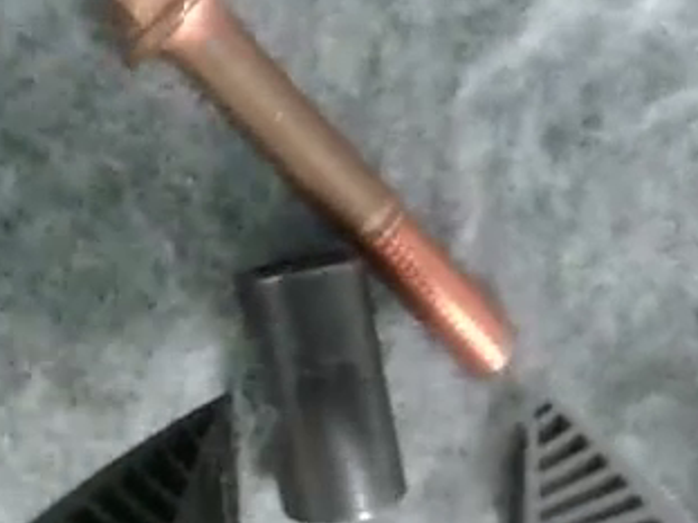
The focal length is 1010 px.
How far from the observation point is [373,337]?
0.138 metres

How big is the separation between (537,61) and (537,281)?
1.26 inches

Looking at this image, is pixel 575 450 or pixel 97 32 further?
pixel 97 32

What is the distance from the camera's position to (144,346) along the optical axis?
0.141 metres

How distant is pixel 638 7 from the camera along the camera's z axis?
0.151 m

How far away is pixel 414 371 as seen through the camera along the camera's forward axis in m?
0.148

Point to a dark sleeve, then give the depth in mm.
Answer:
(319,387), 133 mm

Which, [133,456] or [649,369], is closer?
[133,456]

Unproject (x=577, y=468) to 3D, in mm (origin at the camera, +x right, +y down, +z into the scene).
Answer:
(25, 22, 111)

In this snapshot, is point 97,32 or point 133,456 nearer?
point 133,456

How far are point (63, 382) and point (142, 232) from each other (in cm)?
2.4

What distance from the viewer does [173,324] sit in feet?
0.464

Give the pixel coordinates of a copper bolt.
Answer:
(304, 144)

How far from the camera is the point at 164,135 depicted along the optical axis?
0.140m

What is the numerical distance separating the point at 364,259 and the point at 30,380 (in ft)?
0.162

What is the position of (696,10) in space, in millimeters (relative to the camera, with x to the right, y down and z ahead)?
(51, -37, 153)

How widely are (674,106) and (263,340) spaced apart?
7.1 centimetres

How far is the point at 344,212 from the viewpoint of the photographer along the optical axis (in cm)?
13.8

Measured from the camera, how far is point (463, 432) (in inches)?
5.89
